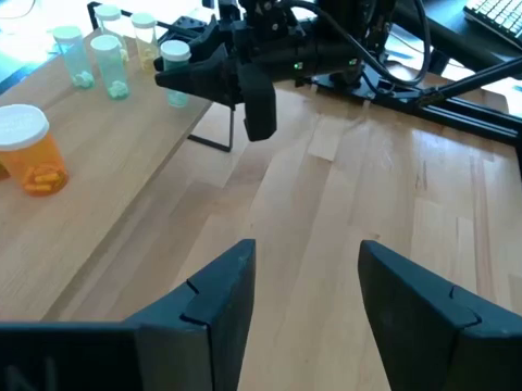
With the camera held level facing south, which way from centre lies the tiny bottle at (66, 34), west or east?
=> east
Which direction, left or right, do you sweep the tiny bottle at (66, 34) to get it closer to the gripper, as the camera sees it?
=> right
